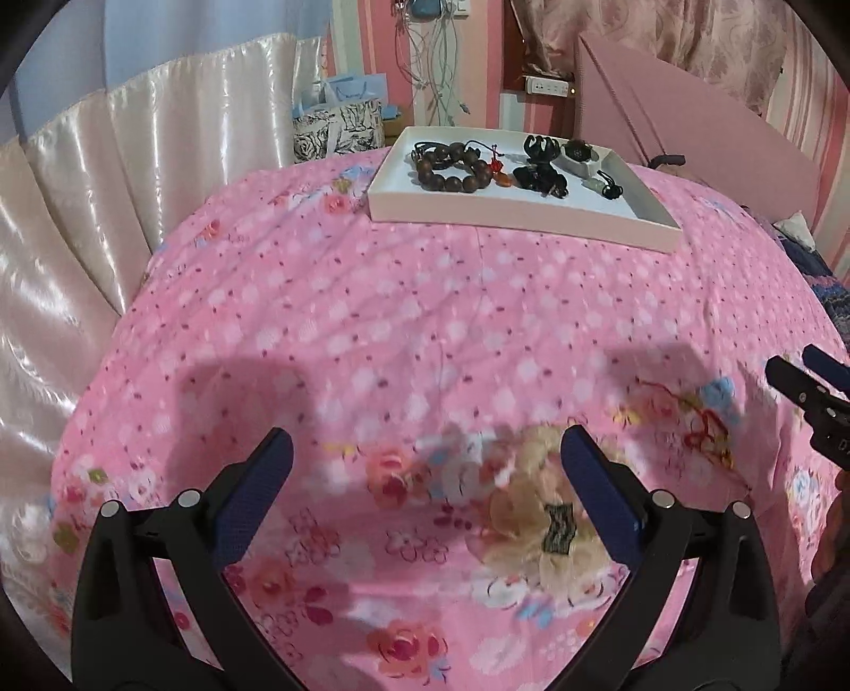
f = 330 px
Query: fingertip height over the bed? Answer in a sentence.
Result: I'd estimate 1.8 in.
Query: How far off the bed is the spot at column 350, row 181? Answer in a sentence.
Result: It's 0.6 in up.
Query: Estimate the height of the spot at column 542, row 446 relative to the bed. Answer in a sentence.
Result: It's 0.9 in up.
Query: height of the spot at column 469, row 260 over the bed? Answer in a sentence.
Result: It's 0.0 in up.
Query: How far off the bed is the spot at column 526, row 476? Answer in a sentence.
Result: Its height is 0.9 in.
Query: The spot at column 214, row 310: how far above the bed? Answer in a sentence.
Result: It's 0.8 in up.
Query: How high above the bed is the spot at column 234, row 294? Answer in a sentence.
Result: It's 0.7 in up.
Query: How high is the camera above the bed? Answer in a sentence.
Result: The camera is at 6.6 in.
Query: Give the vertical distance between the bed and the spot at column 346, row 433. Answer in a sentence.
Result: Its height is 0.0 in.
